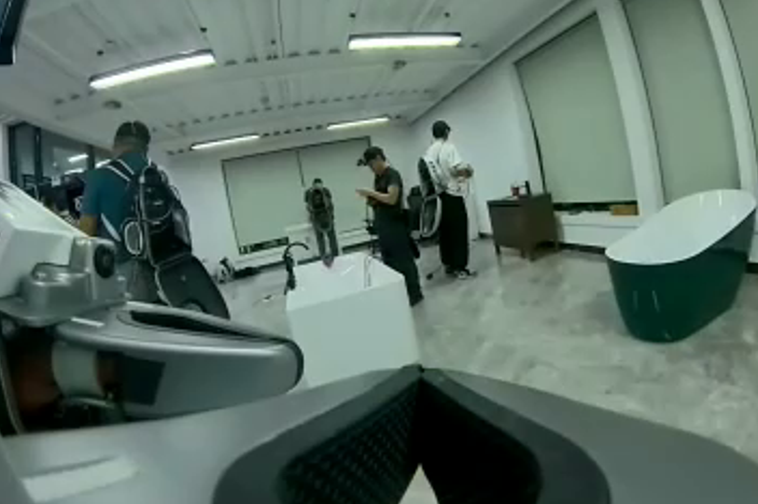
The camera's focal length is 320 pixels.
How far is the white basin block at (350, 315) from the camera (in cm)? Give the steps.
Actual span ≈ 71.3 cm
Opposite edges: (288, 330), (406, 302)
Apparent span = sqrt((406 - 288)^2 + (330 - 302)^2) = 121 px
Depth = focal length * actual span / apparent span = 320 * 71.3 / 121 = 188.6 cm
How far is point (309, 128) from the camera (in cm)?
529.2
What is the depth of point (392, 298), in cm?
194.0
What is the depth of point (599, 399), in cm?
125.0
